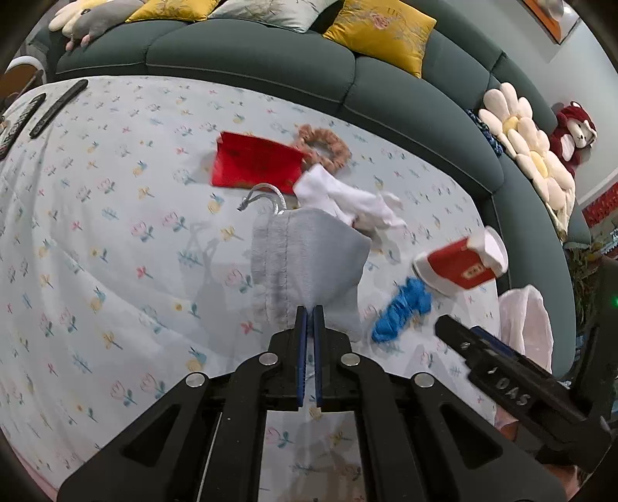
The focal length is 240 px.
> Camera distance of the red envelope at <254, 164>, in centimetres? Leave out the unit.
21.9
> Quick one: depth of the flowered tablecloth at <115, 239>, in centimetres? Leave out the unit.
15.4
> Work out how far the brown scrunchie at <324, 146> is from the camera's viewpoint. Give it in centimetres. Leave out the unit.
27.5
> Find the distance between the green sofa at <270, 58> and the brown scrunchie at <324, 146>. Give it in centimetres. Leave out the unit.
50.2
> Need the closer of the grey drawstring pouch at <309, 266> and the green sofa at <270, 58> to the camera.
grey drawstring pouch
